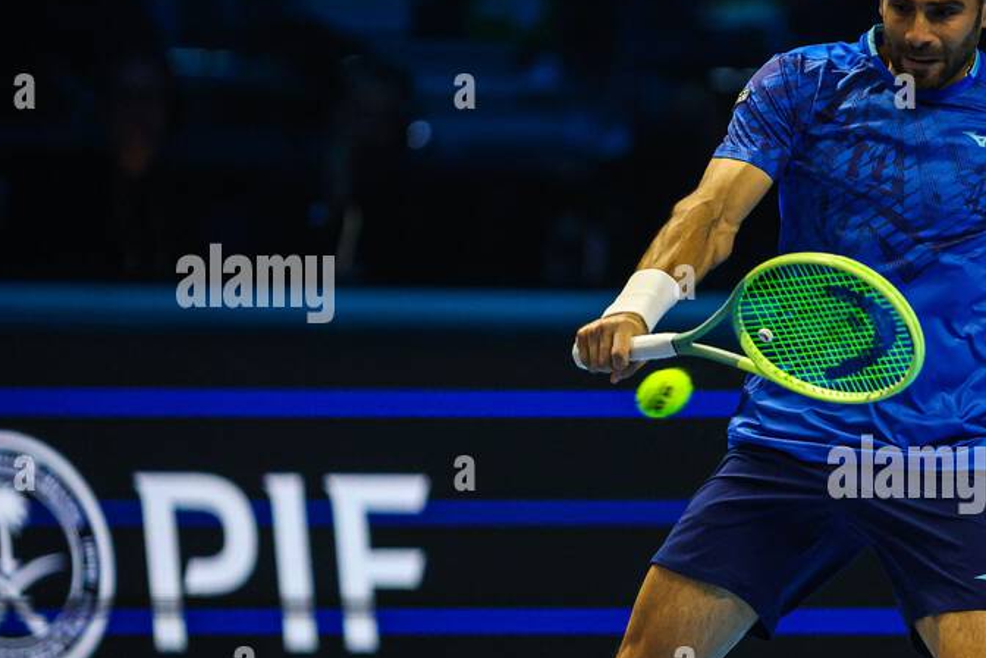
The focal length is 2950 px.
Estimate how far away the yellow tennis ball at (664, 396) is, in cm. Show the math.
Edge pixels: (635, 393), (692, 393)
True size ≈ 9.1 cm
Size in the image = 692 − 635 = 57 px
Depth = focal length × true size / size in the image = 2950 × 9.1 / 57 = 471.0 cm
